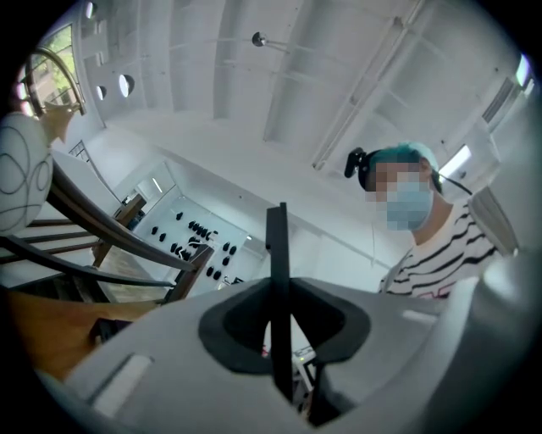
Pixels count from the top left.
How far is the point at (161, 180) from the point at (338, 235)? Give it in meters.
About 4.56 meters
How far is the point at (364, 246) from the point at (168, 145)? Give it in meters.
About 4.06 meters
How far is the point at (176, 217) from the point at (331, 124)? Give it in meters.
About 4.42 meters
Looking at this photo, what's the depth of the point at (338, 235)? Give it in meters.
About 1.81 meters
